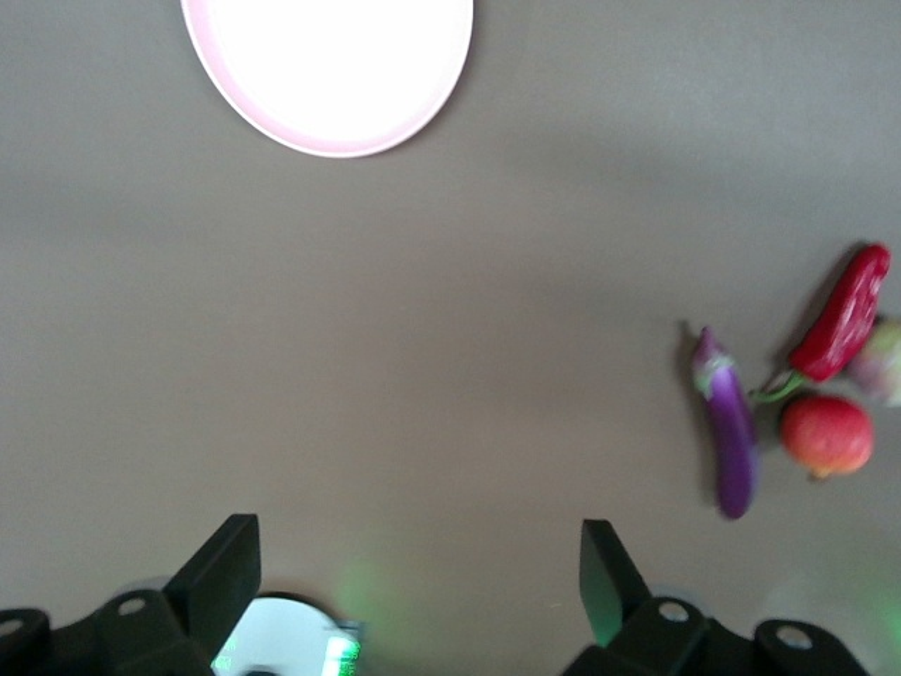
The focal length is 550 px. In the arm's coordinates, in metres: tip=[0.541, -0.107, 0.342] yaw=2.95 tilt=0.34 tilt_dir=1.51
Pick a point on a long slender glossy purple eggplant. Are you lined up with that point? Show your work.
Long slender glossy purple eggplant: at (718, 383)
Where the gripper would land: (424, 252)
Gap right in the image ~ 0.272 m
Gap up in the image ~ -0.126 m
Image right, in the arm's axes = (cos(yaw), sin(yaw)) = (cos(2.95), sin(2.95)) = (-0.982, 0.190)
Image up, in the arm's axes = (-sin(yaw), cos(yaw)) = (-0.190, -0.982)
Move = gap right * image right + gap up * image up = 0.272 * (-0.982, 0.190) + (-0.126) * (-0.190, -0.982) = (-0.243, 0.175) m
Goal = tip + move = (0.541, -0.107) + (-0.243, 0.175) = (0.298, 0.068) m
Distance to move = sqrt((-0.243)**2 + 0.175**2) = 0.299 m
Lined up (within 0.02 m)? 0.299 >= 0.02, so no
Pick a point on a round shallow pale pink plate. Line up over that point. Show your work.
Round shallow pale pink plate: at (339, 78)
Where the gripper would land: (424, 252)
Gap right in the image ~ -0.058 m
Gap up in the image ~ 0.138 m
Image right, in the arm's axes = (cos(yaw), sin(yaw)) = (cos(2.95), sin(2.95)) = (-0.982, 0.190)
Image up, in the arm's axes = (-sin(yaw), cos(yaw)) = (-0.190, -0.982)
Move = gap right * image right + gap up * image up = -0.058 * (-0.982, 0.190) + 0.138 * (-0.190, -0.982) = (0.031, -0.147) m
Goal = tip + move = (0.541, -0.107) + (0.031, -0.147) = (0.572, -0.254) m
Distance to move = sqrt(0.031**2 + (-0.147)**2) = 0.150 m
Lined up already (within 0.02 m)? 0.150 >= 0.02, so no
